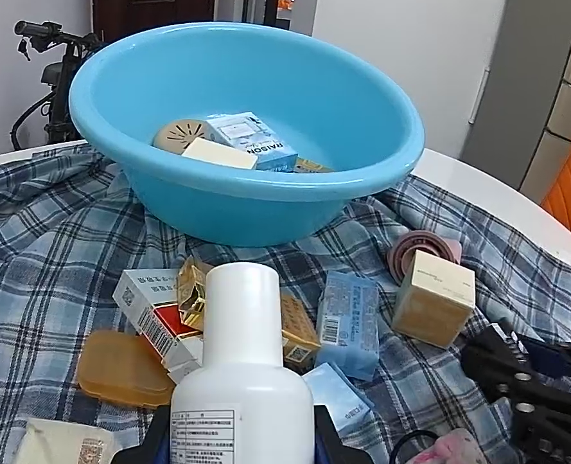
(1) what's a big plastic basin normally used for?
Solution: It's normally used for washing things or holding water and loose items.
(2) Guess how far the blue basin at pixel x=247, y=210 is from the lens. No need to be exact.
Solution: roughly 0.29 m
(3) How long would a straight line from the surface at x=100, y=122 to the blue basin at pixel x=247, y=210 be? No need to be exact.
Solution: roughly 0.13 m
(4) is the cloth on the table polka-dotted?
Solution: no, it's plaid
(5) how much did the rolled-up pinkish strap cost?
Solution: can't tell from the photo
